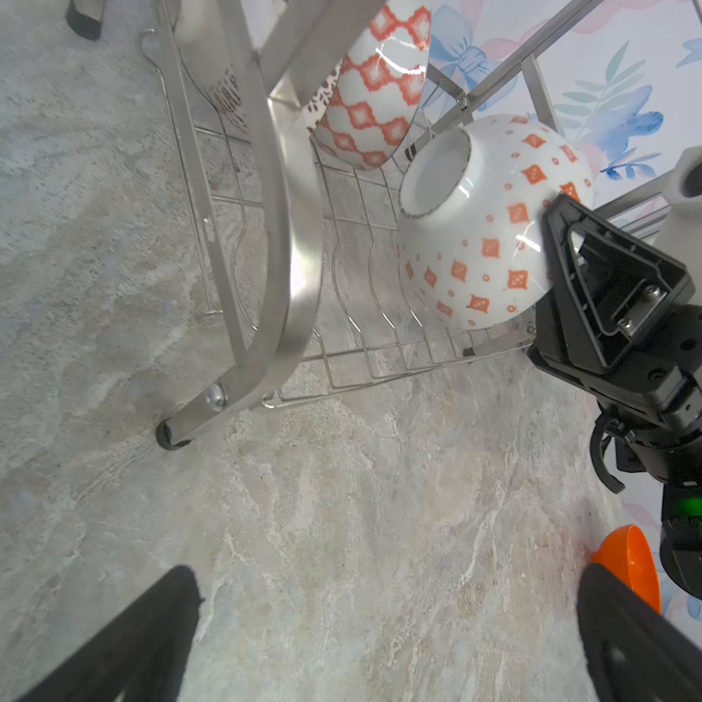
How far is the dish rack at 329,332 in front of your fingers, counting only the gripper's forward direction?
219 millimetres

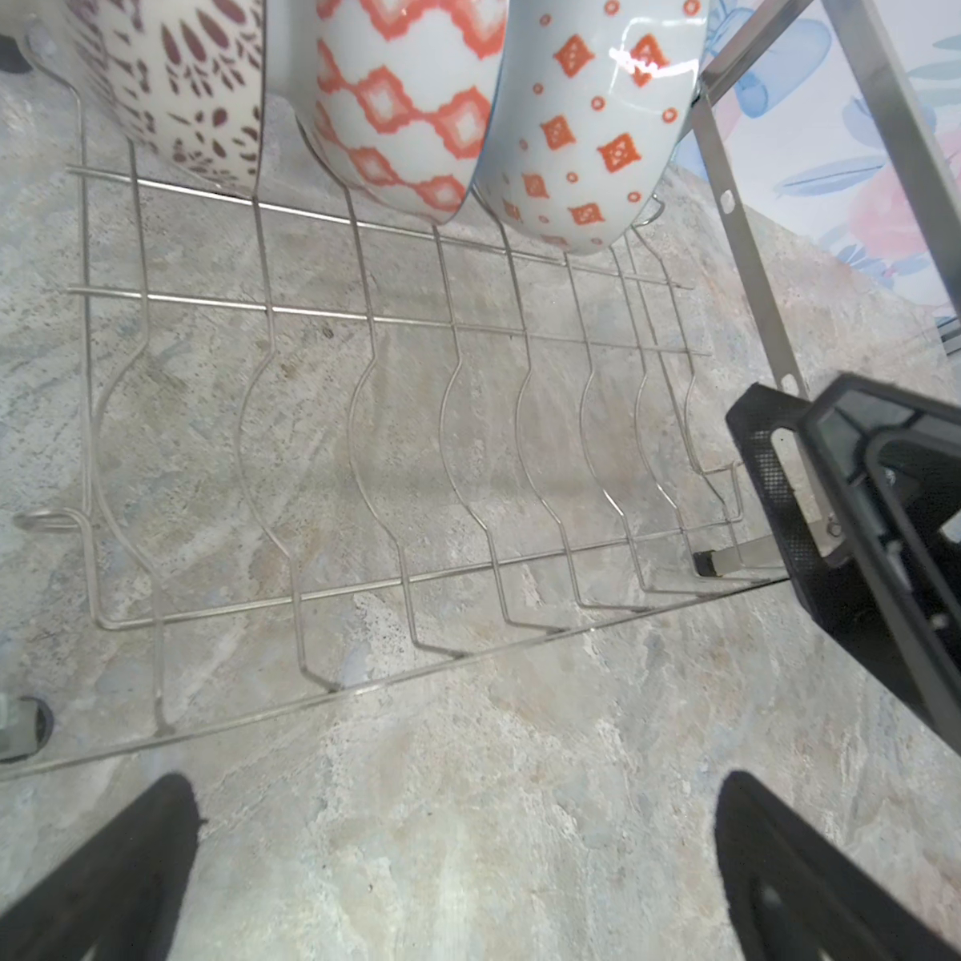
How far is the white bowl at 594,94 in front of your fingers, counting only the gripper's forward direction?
134 millimetres

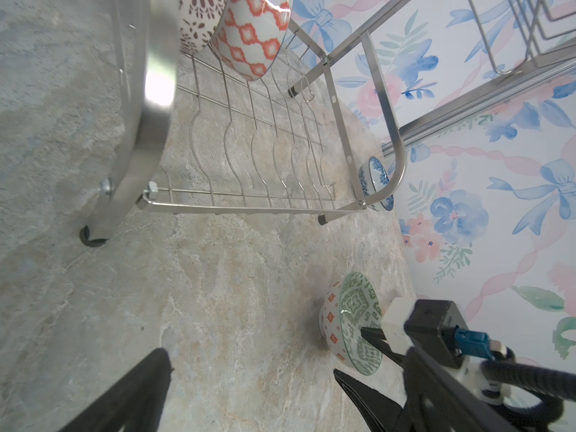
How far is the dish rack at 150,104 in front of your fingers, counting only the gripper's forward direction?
35 millimetres

